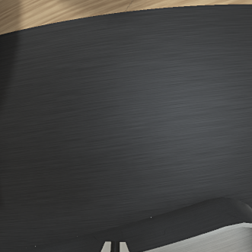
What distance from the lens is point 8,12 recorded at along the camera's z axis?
156 millimetres

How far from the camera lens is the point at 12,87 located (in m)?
0.16

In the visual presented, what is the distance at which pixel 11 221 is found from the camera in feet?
0.57

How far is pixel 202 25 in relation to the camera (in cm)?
15.9

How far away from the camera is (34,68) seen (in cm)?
16.1

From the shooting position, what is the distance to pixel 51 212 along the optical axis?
174 mm
